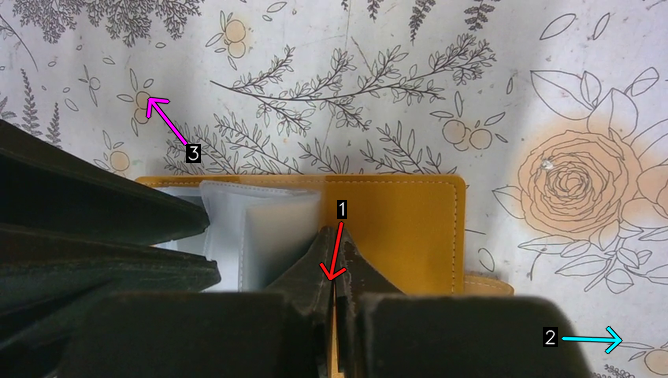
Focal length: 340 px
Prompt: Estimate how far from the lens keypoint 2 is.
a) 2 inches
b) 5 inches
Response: b

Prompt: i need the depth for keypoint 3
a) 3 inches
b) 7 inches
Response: b

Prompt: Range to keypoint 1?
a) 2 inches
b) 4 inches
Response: b

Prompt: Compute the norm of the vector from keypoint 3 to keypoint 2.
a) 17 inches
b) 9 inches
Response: b

